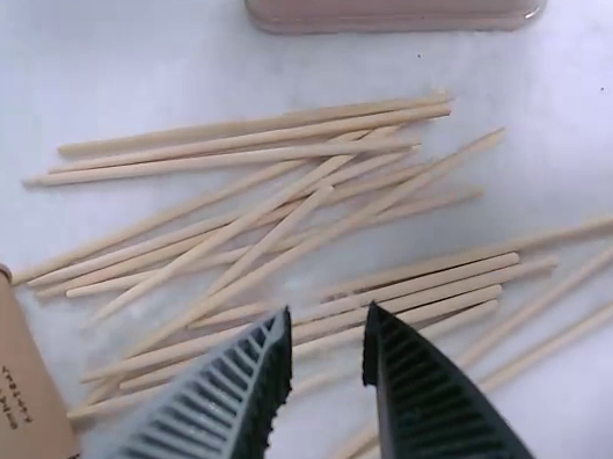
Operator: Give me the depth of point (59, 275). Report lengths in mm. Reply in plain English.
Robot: From the lens, point (59, 275) is about 252 mm away.
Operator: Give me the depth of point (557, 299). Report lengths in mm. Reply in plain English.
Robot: From the lens, point (557, 299) is about 215 mm away.
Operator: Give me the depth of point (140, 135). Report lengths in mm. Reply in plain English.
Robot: From the lens, point (140, 135) is about 263 mm away.
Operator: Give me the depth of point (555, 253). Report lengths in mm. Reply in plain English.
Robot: From the lens, point (555, 253) is about 220 mm away.
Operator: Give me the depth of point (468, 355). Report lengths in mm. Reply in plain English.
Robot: From the lens, point (468, 355) is about 217 mm away.
